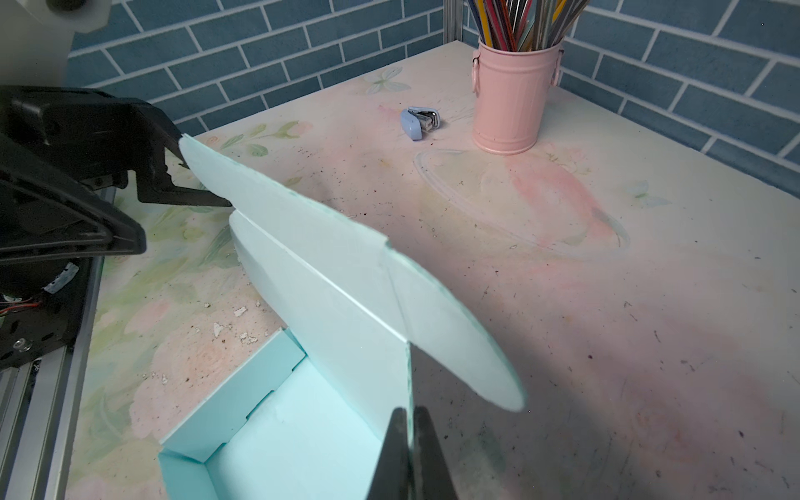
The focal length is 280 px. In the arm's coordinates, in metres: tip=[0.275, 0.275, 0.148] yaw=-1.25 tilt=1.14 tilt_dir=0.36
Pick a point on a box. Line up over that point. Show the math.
Box: pixel (284, 434)
Where the gripper would land: (421, 466)
Offset right in the image ≈ -0.104 m
Offset up in the image ≈ 0.020 m
Image right, in the arm's axes = (cos(yaw), sin(yaw)) = (cos(-1.25), sin(-1.25)) = (0.315, -0.949)
Image up, in the arm's axes = (-sin(yaw), cos(yaw)) = (0.949, 0.315)
Move = offset right × image right + offset up × image up = -0.104 × (0.315, -0.949) + 0.020 × (0.949, 0.315) = (-0.014, 0.105) m
Target = tip + move = (0.275, 0.275) + (-0.014, 0.105) = (0.261, 0.380) m
Distance to move = √((-0.014)² + 0.105²) = 0.106 m
Lined up already (within 0.02 m)? 0.106 ≥ 0.02, so no
